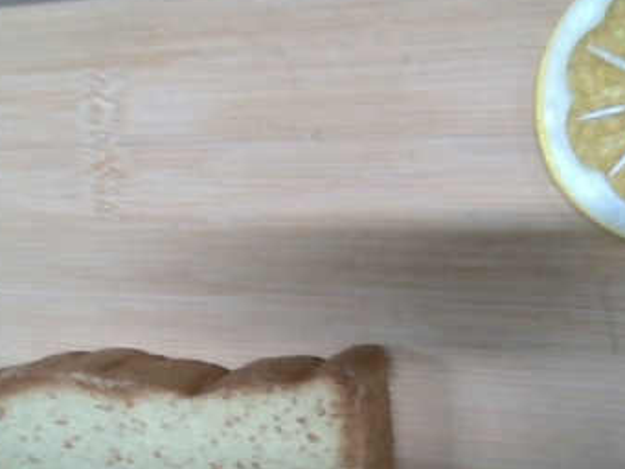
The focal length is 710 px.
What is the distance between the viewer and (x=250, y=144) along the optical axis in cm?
17.3

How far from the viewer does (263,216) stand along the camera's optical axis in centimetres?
17.3

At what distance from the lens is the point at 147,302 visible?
0.617 feet

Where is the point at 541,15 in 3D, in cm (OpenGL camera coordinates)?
(4.7, 4.4, -14.7)

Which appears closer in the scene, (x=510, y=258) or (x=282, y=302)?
(x=510, y=258)

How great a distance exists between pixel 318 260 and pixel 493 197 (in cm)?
4.3

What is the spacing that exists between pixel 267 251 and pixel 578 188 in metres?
0.07

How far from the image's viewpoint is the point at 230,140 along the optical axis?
175 millimetres

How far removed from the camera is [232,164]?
0.17 meters

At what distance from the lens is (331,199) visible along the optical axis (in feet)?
0.55

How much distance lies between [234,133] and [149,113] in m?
0.02

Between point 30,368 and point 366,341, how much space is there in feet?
0.29

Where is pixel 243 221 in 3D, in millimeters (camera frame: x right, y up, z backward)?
(-16, 3, -175)

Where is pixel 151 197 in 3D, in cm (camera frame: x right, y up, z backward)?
(-4.0, 0.9, -18.4)

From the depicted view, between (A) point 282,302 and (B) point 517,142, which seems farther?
(A) point 282,302

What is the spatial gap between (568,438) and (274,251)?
0.08m

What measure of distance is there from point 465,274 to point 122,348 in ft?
0.31

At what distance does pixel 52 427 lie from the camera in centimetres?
18.2

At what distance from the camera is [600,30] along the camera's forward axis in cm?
14.0

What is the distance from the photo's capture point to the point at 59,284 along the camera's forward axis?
0.20 metres

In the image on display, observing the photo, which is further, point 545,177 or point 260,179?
point 260,179
